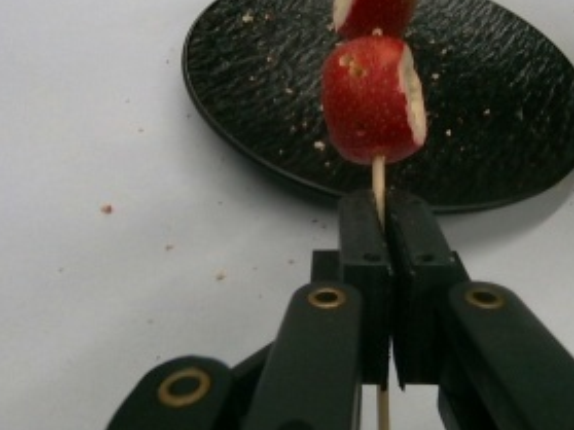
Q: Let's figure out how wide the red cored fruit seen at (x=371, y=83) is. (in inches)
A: 0.8 inches
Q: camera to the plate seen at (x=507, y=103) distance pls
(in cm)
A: 23.5 centimeters
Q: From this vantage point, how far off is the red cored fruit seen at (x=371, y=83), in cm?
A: 8.5 centimeters
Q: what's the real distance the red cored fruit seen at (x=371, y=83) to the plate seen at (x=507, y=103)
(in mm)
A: 175 millimeters
